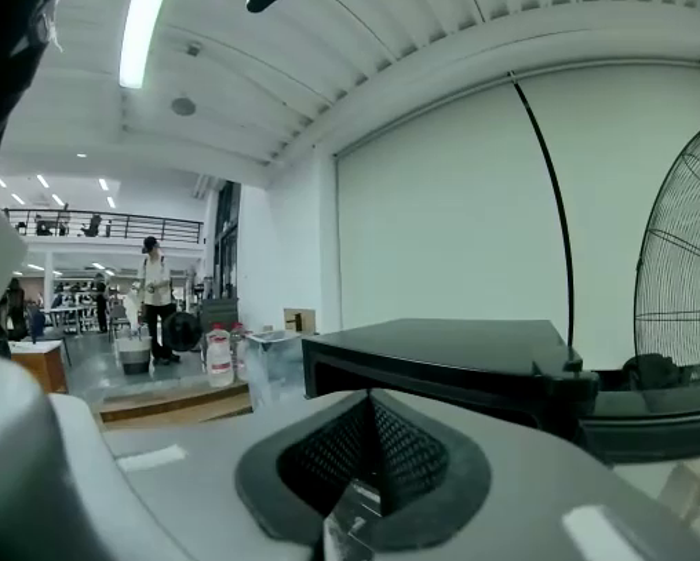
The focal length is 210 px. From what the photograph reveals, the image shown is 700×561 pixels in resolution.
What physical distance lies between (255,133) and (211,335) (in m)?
2.556

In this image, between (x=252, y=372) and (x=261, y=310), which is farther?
(x=261, y=310)

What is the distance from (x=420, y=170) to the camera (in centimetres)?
154.8

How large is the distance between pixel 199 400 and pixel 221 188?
26.346 ft

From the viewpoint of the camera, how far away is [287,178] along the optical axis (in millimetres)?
2657

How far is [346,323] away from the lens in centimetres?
210.0

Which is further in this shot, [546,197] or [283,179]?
[283,179]

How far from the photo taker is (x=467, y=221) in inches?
50.55

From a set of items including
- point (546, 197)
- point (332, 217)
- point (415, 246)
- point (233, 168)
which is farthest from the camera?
point (233, 168)

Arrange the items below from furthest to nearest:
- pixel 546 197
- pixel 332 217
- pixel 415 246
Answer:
1. pixel 332 217
2. pixel 415 246
3. pixel 546 197

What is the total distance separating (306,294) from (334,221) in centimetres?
83.6

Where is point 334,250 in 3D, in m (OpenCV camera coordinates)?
(-0.168, -0.319, 2.182)

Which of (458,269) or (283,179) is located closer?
(458,269)

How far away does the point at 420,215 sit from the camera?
5.076 feet

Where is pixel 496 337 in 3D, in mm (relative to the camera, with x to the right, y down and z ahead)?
(230, 89, 275)

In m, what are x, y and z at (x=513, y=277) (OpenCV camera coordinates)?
(1.009, -0.025, 1.070)

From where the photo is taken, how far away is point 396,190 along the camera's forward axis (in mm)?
1718

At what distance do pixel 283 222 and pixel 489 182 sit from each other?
2.349m

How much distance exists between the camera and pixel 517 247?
1.053m

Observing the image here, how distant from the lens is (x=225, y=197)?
6.742 metres

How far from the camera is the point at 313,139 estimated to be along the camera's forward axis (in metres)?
2.147

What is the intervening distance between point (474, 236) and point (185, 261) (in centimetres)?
992.3

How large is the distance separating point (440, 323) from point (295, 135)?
114.14 inches
